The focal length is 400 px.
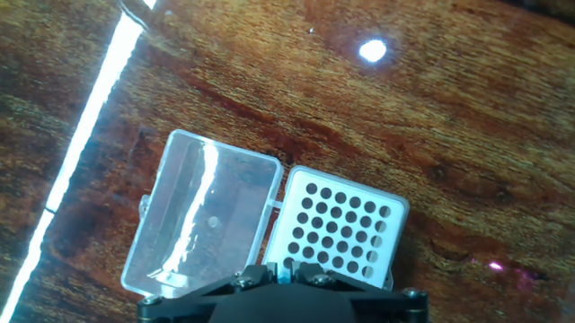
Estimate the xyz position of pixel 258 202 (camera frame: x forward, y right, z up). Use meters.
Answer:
(0.334, -0.026, -0.037)

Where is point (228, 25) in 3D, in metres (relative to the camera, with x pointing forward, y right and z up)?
(0.345, -0.052, 0.112)

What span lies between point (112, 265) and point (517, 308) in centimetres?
33.2

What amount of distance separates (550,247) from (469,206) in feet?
0.243

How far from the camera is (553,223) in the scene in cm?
33.7

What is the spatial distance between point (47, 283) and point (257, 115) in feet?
0.716

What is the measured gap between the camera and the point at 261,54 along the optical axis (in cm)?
34.4

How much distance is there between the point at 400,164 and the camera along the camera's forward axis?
0.339m

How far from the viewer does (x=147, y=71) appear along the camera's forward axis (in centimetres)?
34.1

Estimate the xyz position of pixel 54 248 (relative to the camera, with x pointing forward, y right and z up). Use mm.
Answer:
(331, -191, -73)

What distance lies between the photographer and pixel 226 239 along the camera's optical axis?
1.090 ft

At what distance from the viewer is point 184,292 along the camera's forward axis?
32.9 cm

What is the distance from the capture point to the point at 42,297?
328mm

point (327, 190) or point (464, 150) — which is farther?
point (464, 150)

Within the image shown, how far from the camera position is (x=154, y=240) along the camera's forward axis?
33.2 cm

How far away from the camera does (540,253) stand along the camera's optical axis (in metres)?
0.336

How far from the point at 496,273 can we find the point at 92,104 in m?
0.361

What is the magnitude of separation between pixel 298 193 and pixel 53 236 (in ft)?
0.685

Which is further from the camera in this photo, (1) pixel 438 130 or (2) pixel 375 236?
(1) pixel 438 130

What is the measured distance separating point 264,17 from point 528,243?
0.290m
